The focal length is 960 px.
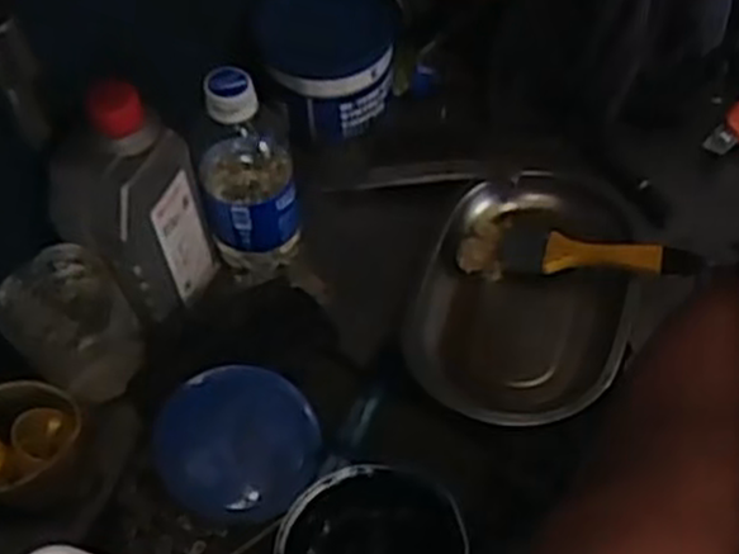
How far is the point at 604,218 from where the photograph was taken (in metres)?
0.748

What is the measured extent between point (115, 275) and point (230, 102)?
130 mm

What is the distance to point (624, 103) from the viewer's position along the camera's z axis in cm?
77.2

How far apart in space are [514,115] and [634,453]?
48.7 cm

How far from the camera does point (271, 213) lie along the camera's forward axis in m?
0.679

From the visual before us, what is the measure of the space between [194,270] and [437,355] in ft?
0.579

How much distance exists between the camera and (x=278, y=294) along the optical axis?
700 mm

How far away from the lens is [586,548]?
0.305m

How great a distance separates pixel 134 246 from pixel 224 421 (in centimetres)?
12.1

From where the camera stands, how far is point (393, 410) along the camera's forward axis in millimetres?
641

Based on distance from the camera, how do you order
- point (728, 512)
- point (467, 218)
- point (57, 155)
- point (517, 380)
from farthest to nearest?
point (467, 218), point (517, 380), point (57, 155), point (728, 512)

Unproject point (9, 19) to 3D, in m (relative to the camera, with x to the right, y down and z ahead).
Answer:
(-0.173, -0.123, 0.515)

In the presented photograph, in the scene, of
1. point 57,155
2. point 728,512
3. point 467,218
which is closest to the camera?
point 728,512

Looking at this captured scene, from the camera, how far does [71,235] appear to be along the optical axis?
2.028 ft

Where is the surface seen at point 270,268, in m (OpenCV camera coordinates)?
(-0.070, -0.005, 0.727)

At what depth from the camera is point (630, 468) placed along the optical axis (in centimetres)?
33.5

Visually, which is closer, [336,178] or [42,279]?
[42,279]

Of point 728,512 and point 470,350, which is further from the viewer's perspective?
point 470,350

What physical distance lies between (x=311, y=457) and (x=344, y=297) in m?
0.134

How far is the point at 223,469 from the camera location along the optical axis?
0.621 metres

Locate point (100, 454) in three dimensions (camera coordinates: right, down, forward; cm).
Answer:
(-17.7, 12.1, 66.4)

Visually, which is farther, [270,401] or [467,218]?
[467,218]

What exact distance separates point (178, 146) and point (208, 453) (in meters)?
0.192
